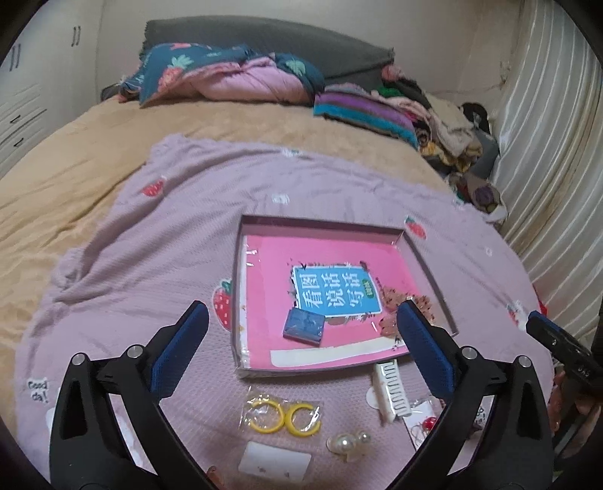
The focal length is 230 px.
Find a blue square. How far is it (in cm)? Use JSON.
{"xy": [303, 324], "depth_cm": 24.9}
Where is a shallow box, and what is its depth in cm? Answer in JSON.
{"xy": [241, 302], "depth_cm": 27.7}
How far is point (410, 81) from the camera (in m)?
1.467
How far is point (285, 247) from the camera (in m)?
0.363
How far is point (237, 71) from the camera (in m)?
0.901
